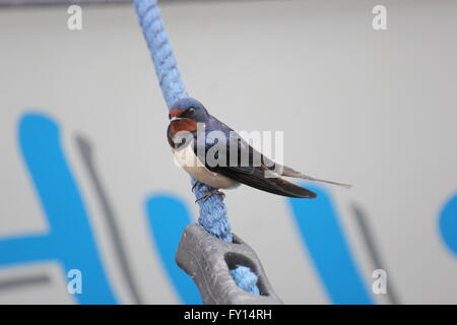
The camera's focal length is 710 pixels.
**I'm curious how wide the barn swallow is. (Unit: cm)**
6.1 centimeters.

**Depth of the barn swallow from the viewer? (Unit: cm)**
61.1 centimeters.

